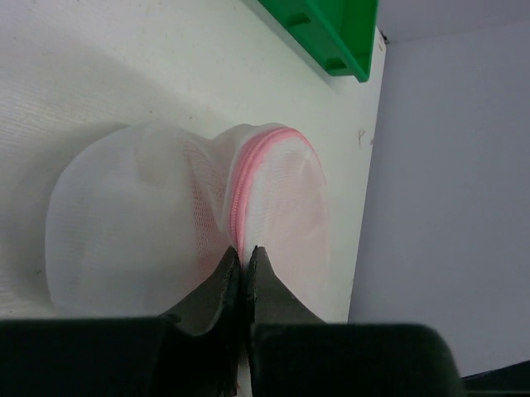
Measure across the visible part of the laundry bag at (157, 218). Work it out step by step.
Actual span: about 18.8 cm
Edge pixels: (46, 219), (327, 218)
Span in the image = sqrt((327 - 46)^2 + (219 - 218)^2) = 281 px
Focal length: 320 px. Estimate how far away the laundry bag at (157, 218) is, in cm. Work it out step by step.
Distance from the camera = focal length * actual span / span in the image = 320 * 18.8 / 281 = 21.4 cm
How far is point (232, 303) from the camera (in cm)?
8.8
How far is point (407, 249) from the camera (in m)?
0.75
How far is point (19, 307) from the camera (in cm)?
20.5
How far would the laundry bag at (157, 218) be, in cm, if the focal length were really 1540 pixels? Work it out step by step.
Distance from the camera = focal length * actual span / span in the image = 1540 * 18.8 / 281 = 103.0 cm
